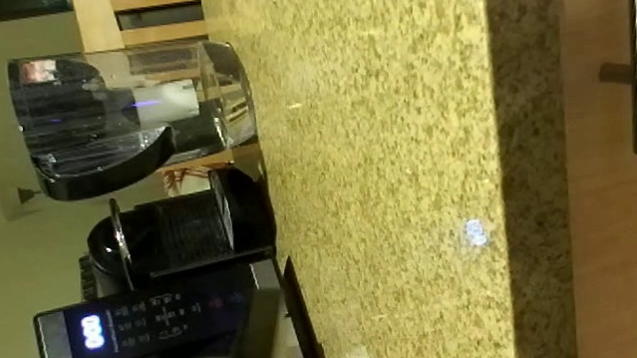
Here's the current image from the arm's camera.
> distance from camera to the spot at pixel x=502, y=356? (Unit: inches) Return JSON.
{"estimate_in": 14.7}
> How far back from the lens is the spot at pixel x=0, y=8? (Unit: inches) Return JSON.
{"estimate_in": 166.1}
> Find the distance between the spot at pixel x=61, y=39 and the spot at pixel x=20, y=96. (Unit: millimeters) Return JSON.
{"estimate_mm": 3684}
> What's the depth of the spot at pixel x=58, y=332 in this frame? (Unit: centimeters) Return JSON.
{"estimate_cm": 79.6}
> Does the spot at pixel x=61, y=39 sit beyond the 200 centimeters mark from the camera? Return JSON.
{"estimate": true}
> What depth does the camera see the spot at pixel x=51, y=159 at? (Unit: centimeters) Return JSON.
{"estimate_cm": 80.3}
